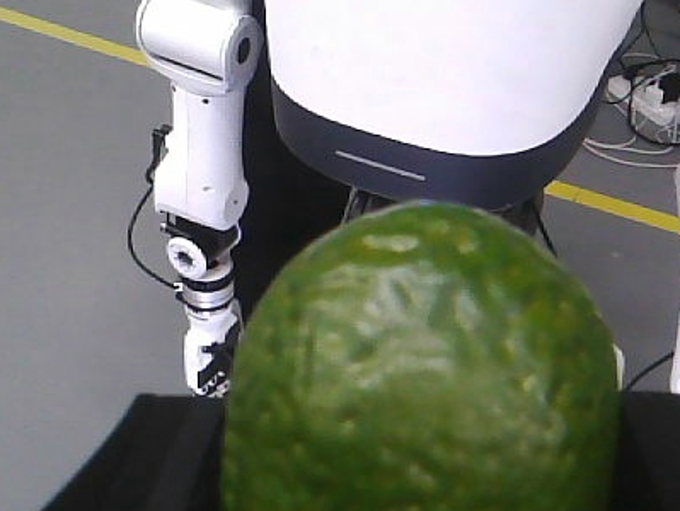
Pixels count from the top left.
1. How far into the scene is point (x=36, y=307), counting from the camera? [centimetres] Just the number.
169.6
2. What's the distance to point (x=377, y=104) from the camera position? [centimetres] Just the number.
60.7
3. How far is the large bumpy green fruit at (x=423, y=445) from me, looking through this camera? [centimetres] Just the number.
9.1
